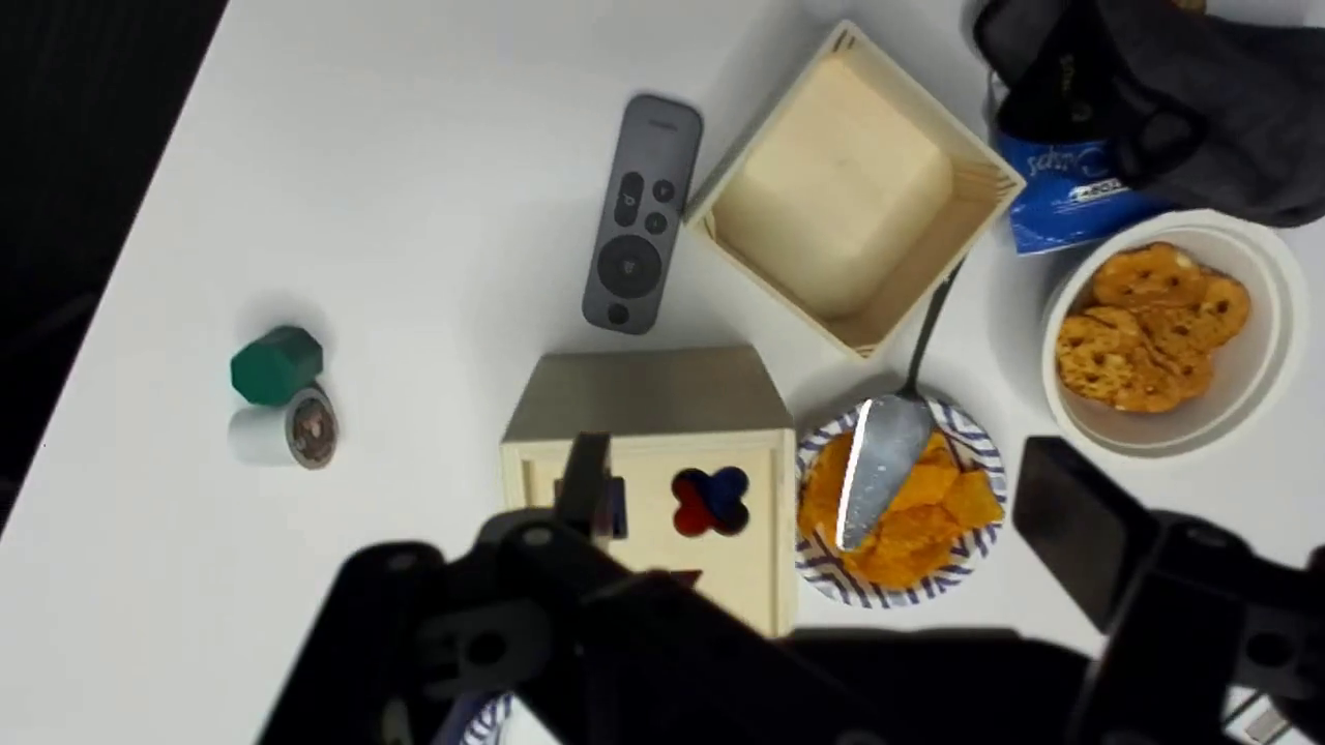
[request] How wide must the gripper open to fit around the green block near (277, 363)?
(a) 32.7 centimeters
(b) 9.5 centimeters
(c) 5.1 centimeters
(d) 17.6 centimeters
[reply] (c)
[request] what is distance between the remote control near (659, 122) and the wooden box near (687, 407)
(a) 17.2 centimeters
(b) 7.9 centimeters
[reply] (a)
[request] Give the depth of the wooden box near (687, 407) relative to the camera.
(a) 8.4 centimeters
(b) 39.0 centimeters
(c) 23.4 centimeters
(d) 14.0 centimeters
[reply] (b)
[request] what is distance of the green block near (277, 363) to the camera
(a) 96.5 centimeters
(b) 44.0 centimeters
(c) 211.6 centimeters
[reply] (b)
